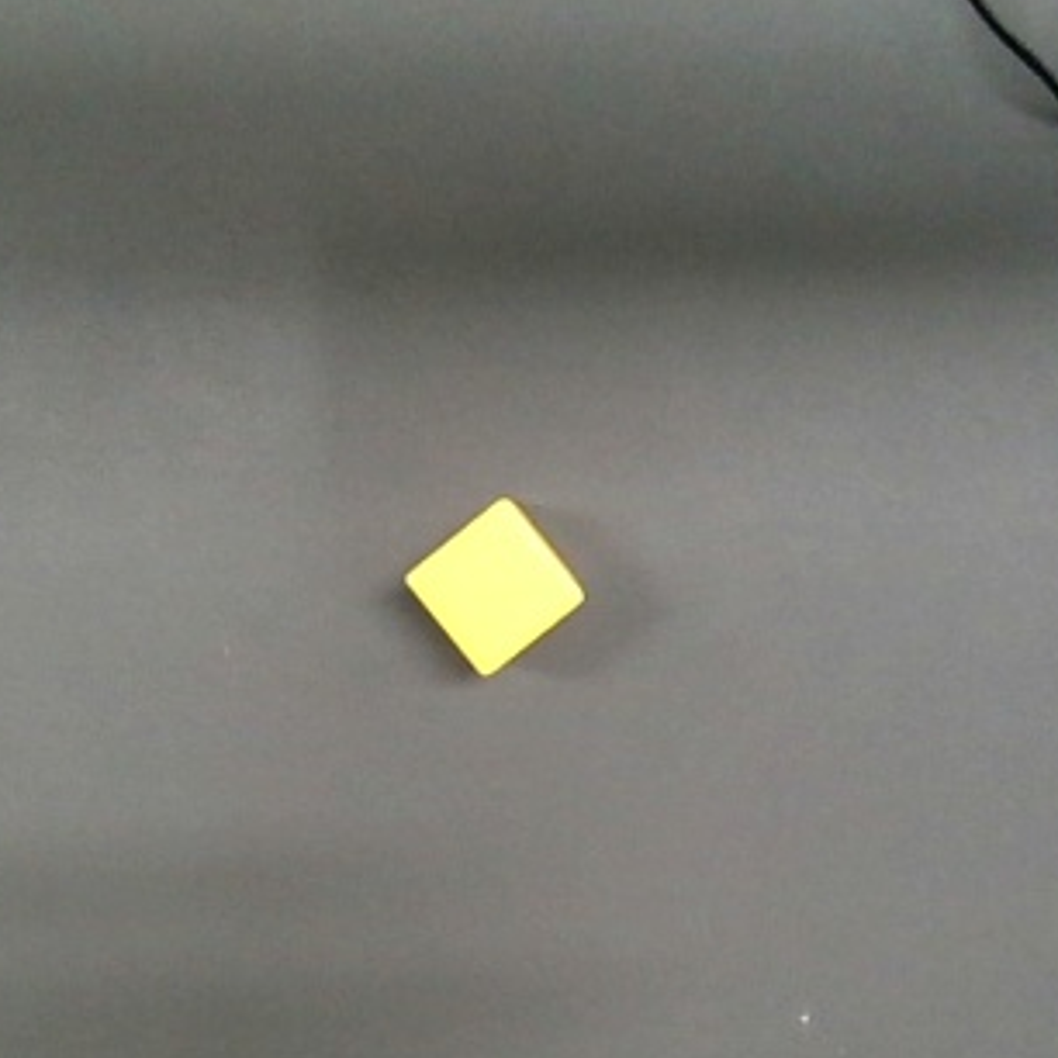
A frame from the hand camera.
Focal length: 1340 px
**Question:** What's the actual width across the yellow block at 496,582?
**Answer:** about 5.0 centimeters

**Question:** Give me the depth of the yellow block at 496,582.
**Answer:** about 51.5 centimeters

